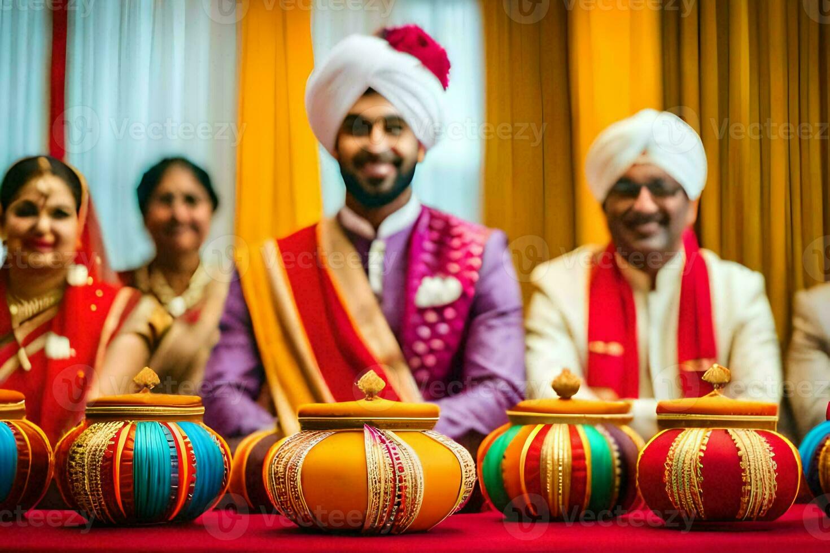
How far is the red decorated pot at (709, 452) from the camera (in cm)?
309.1
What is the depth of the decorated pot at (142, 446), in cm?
310.5
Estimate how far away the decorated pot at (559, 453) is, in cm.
321.1
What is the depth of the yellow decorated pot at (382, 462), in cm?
304.3
